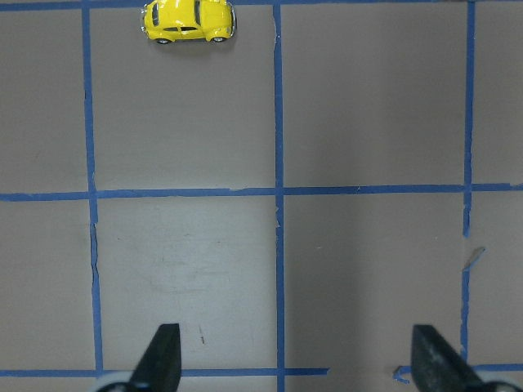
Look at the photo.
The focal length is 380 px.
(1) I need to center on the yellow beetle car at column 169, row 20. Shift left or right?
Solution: left
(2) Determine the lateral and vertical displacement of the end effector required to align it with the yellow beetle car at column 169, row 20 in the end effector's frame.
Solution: left 125 mm, up 237 mm
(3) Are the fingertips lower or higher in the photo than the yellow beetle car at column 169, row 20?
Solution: lower
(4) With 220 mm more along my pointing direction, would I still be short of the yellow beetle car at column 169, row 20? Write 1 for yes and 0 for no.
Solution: 1
